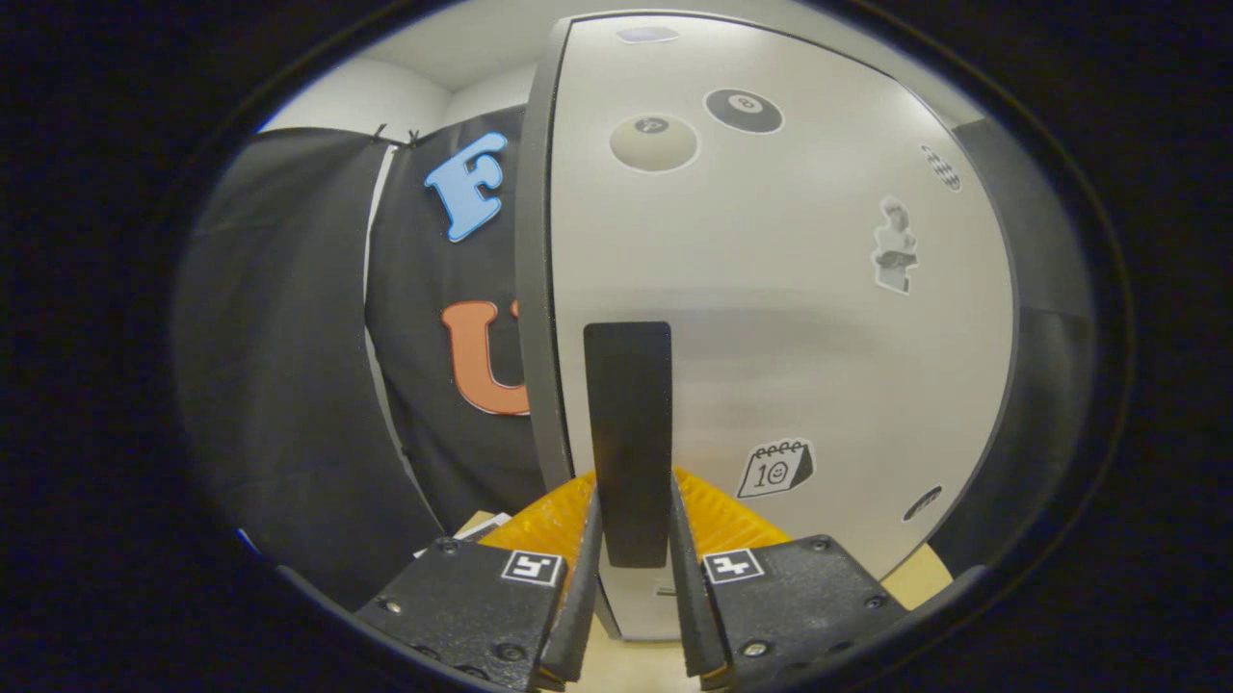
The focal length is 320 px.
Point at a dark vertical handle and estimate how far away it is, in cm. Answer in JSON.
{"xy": [627, 347], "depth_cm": 11.2}
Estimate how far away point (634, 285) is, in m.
0.13
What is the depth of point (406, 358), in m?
0.71
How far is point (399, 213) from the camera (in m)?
0.66
